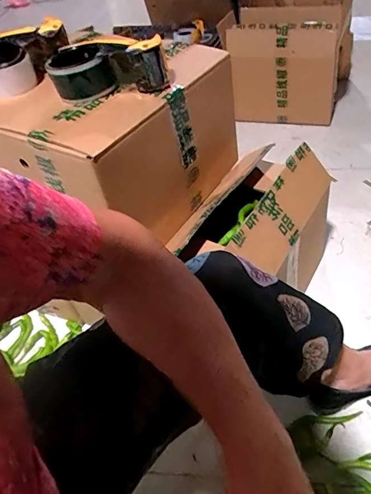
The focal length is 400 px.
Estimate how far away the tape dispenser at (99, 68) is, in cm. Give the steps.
Edge pixels: (47, 75), (164, 58)
Real size ≈ 17.2 cm
Apparent size = √((164 − 47)² + (75 − 58)²) = 118 px
Distance from the camera = focal length × real size ÷ apparent size = 400 × 17.2 ÷ 118 = 58.3 cm
